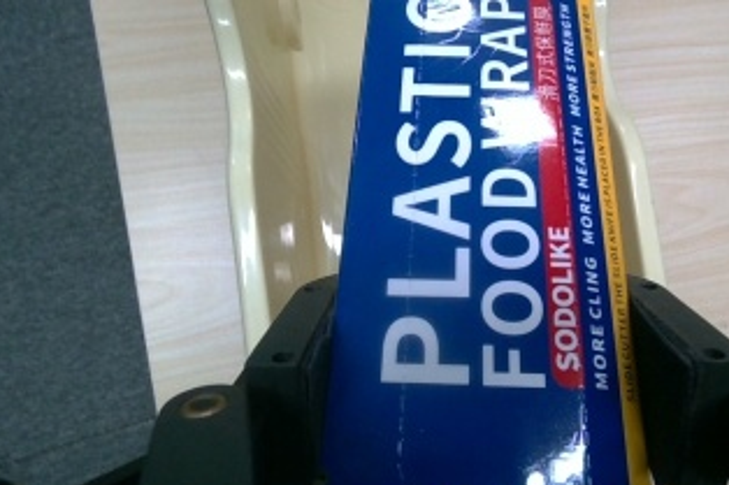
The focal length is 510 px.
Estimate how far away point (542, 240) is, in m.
0.093
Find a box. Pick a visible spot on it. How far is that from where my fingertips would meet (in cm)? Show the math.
Where the fingertips would meet: at (470, 312), depth ≈ 11.4 cm
Box: at (486, 455), depth ≈ 7.9 cm
Ahead = object depth - fingertip depth = 7.9 - 11.4 = -3.5 cm
Right of the fingertips ≈ 0.0 cm
Down from the fingertips ≈ 2.0 cm
Total distance = √(ahead² + right² + down²) = √((-3.5)² + 0.0² + 2.0²) = 4.0 cm
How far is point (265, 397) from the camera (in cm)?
7.2
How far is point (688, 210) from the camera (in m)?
0.380
